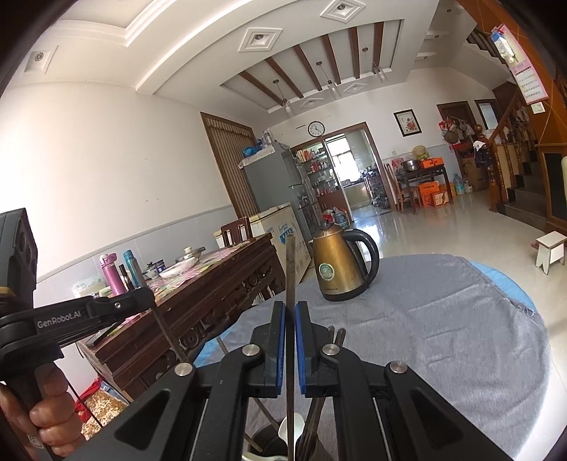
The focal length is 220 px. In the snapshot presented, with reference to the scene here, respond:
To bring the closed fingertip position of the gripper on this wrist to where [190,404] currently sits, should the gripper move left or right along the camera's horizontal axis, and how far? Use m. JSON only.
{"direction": "left", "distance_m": 0.034}

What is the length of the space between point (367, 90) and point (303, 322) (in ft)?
16.419

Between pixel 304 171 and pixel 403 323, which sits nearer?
pixel 403 323

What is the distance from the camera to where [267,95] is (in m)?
2.942

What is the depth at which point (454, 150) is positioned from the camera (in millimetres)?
3256

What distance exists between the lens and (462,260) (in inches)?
19.87

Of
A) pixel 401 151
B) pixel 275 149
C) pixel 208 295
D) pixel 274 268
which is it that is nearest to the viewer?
pixel 208 295

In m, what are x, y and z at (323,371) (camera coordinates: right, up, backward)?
(0.014, -0.045, -0.072)

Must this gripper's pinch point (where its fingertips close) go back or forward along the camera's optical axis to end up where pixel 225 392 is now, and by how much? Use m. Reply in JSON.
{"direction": "back", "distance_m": 0.073}

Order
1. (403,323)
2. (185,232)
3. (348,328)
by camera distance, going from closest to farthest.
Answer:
(403,323) < (348,328) < (185,232)

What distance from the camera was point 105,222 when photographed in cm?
113.0

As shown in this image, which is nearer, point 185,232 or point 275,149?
point 185,232

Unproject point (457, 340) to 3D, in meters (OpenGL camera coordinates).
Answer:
(0.312, -0.166, -0.282)

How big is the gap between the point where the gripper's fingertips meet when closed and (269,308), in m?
0.637

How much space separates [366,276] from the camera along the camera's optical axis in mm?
598

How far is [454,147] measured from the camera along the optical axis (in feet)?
10.614

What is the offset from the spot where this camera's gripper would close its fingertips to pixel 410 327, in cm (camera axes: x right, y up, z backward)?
(25.9, -12.6, -25.7)

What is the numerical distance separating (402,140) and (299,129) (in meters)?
2.233

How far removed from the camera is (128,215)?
1.326 meters

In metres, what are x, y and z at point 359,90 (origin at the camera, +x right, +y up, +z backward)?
(1.470, 3.258, -3.412)

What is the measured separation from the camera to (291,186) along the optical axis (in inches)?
117.36

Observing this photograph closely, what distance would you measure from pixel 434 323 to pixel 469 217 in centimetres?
295.2

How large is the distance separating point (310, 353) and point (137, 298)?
14.7cm

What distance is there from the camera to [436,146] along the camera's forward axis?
343.0 cm

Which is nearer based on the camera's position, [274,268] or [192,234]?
[274,268]

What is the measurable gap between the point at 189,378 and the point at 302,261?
263.4cm

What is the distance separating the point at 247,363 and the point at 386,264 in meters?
0.742
